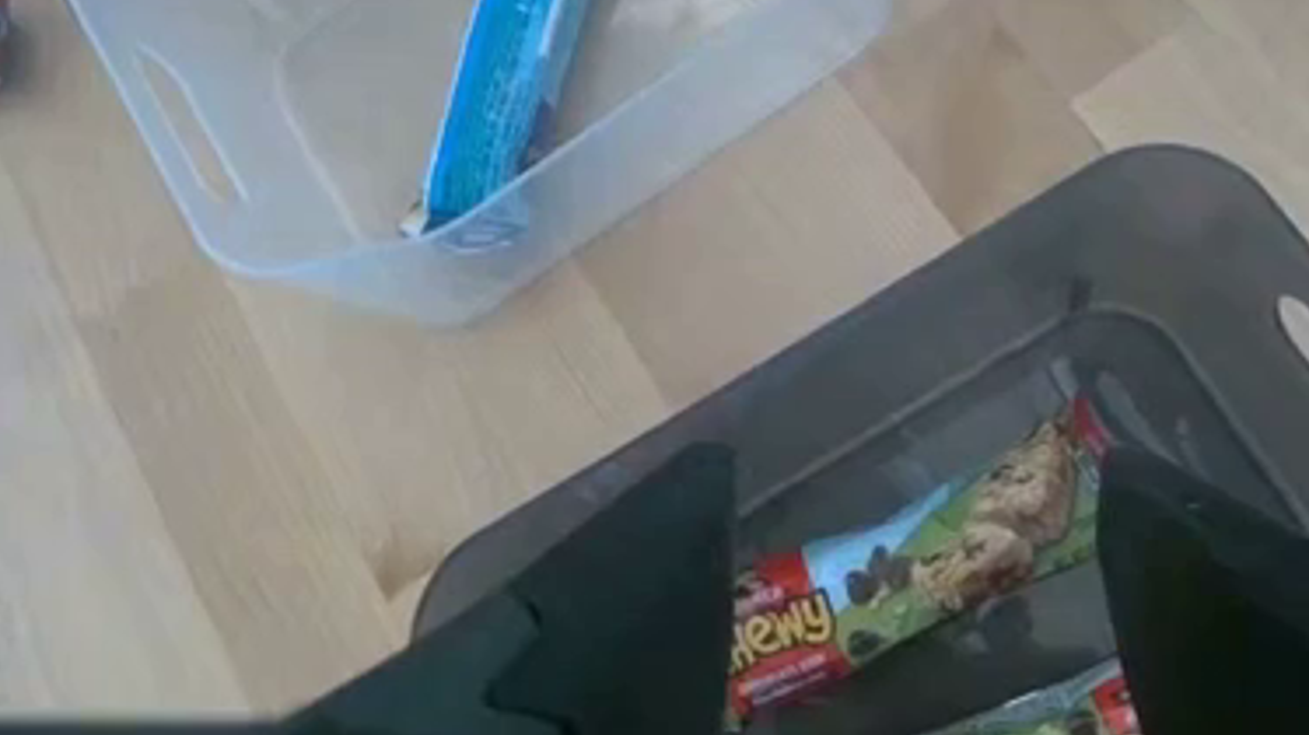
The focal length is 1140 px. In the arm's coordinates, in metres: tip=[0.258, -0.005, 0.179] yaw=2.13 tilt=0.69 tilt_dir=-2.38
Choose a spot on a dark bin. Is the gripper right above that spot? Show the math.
Dark bin: pixel (1002, 558)
Where the gripper would land: (966, 626)
Offset right in the image ≈ 0.009 m
Offset up in the image ≈ 0.014 m
Image right, in the arm's axes = (cos(yaw), sin(yaw)) = (cos(2.13), sin(2.13)) = (-0.531, 0.848)
Image up, in the arm's axes = (-sin(yaw), cos(yaw)) = (-0.848, -0.531)
Move = offset right * image right + offset up * image up = 0.009 * (-0.531, 0.848) + 0.014 * (-0.848, -0.531) = (-0.017, 0.000) m
New position = tip + move = (0.258, -0.005) + (-0.017, 0.000) = (0.241, -0.005) m
Distance to move = sqrt((-0.017)^2 + 0.000^2) = 0.017 m
Lined up (within 0.02 m)? 0.017 < 0.02, so yes
